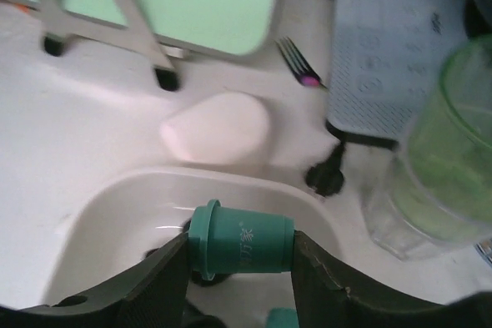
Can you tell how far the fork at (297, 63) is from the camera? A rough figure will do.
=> Around 32 cm.
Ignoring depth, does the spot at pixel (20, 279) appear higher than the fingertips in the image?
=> No.
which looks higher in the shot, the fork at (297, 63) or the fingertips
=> The fork at (297, 63).
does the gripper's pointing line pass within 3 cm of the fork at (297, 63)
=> No
